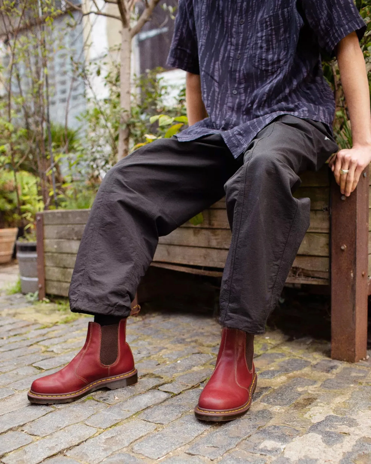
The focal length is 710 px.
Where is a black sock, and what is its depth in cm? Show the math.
Pixel: (106, 319)
Edge pixels: (94, 318), (123, 318)
Span in pixels = 123 - 94 = 29 px
Real span ≈ 7.0 cm
Distance from the camera = focal length * real span / span in pixels = 710 * 7.0 / 29 = 171.4 cm
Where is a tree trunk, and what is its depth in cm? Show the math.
Pixel: (124, 93)
Edge pixels: (123, 157), (125, 27)
Span in pixels = sqrt((125 - 123)^2 + (157 - 27)^2) = 130 px
Real span ≈ 56.5 cm
Distance from the camera = focal length * real span / span in pixels = 710 * 56.5 / 130 = 308.6 cm
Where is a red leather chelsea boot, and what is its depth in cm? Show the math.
Pixel: (90, 367)
Edge pixels: (32, 402), (127, 344)
Span in pixels = sqrt((127 - 32)^2 + (402 - 344)^2) = 111 px
Real span ≈ 27.1 cm
Distance from the camera = focal length * real span / span in pixels = 710 * 27.1 / 111 = 173.3 cm
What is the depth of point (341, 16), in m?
1.815
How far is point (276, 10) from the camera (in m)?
1.878
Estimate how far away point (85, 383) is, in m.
1.712
